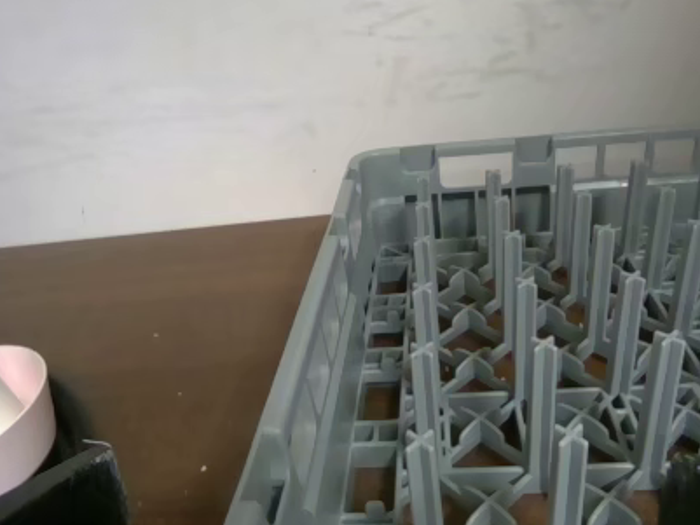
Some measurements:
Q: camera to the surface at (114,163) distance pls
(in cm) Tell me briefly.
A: In camera coordinates, the surface at (114,163) has a depth of 62.5 cm.
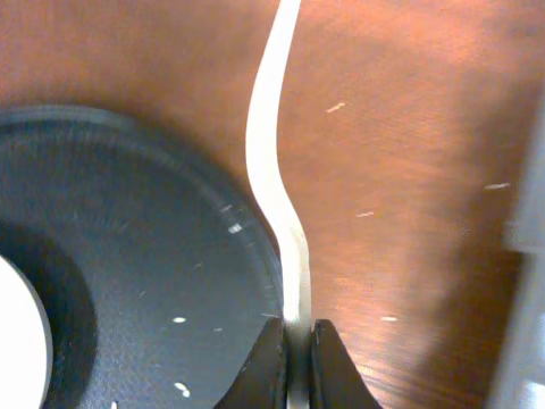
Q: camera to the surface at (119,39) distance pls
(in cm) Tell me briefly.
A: In camera coordinates, the surface at (119,39) has a depth of 30.9 cm.
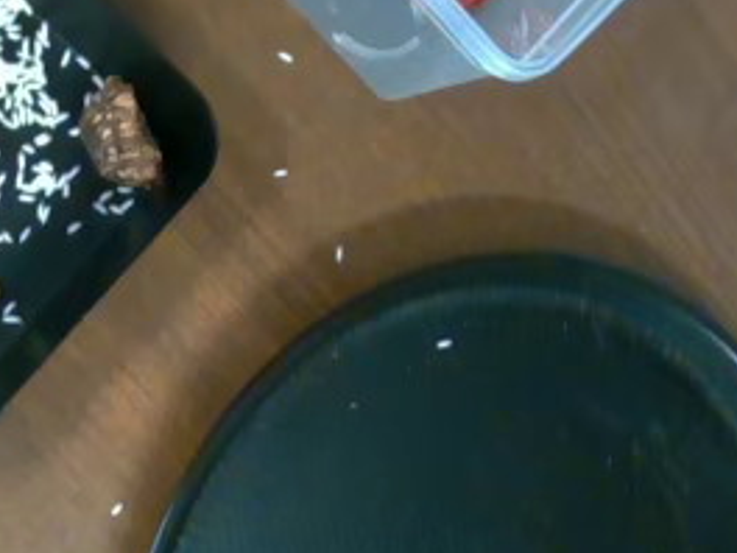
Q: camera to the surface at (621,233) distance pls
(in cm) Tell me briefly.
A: In camera coordinates, the surface at (621,233) has a depth of 46.8 cm.
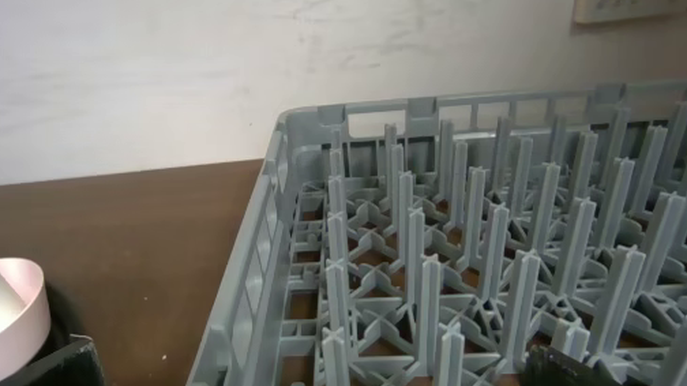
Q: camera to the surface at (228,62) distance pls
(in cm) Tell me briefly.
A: In camera coordinates, the surface at (228,62) has a depth of 56.0 cm.
